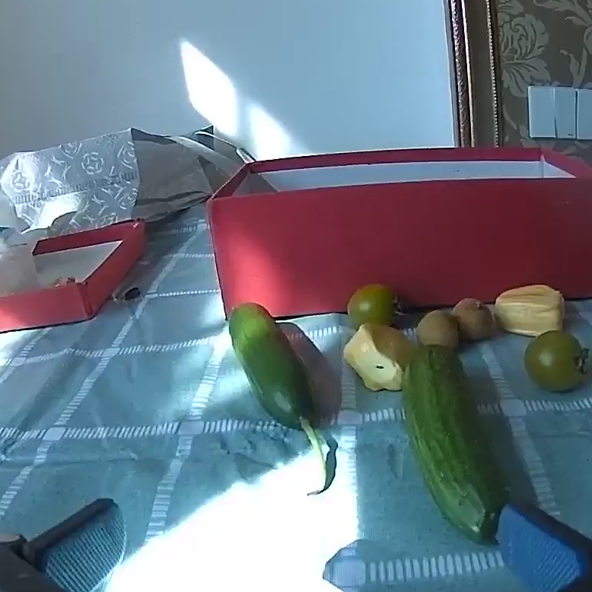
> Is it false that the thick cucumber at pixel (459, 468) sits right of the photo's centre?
no
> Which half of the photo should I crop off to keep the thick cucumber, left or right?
left
